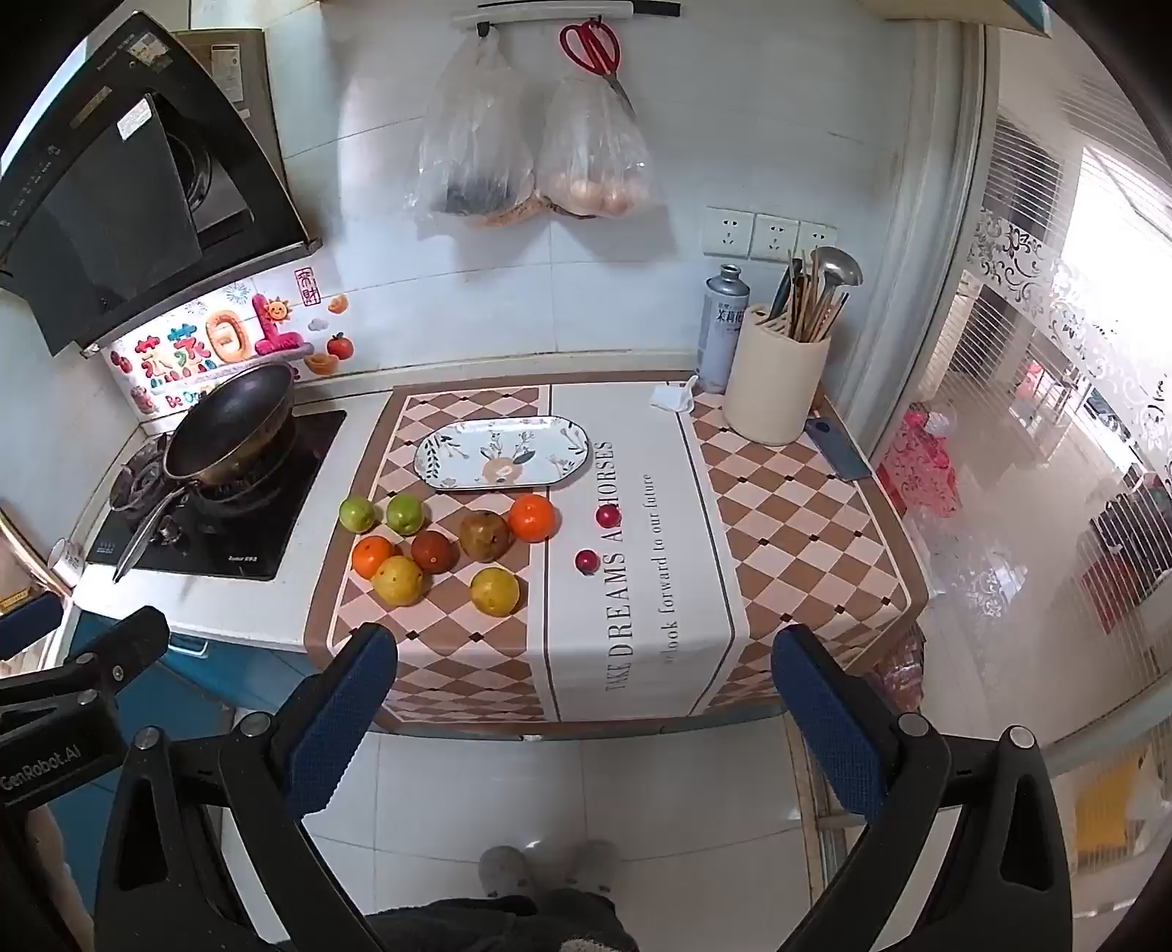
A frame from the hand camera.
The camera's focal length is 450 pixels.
### Which side edge, left or right, could the cream utensil holder seen at 775,375 reach only after the longer sideways trip?
[A] right [B] left
B

### Is it false that the cream utensil holder seen at 775,375 sits left of the photo's centre?
[A] yes [B] no
A

